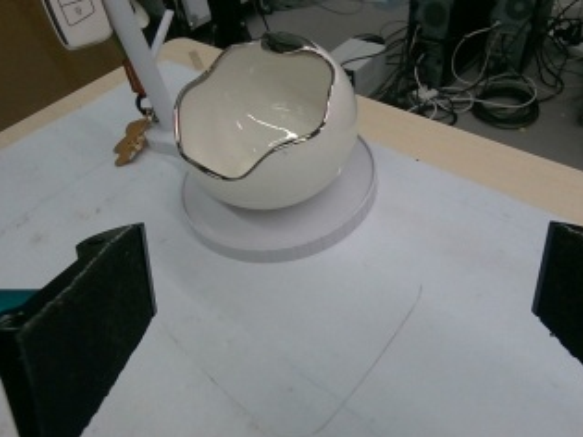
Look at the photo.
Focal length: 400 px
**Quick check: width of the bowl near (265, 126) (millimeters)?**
121 mm

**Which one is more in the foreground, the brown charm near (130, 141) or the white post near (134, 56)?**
the white post

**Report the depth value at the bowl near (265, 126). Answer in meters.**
0.341 m

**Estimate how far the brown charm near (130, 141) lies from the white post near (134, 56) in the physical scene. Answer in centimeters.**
8.9 cm

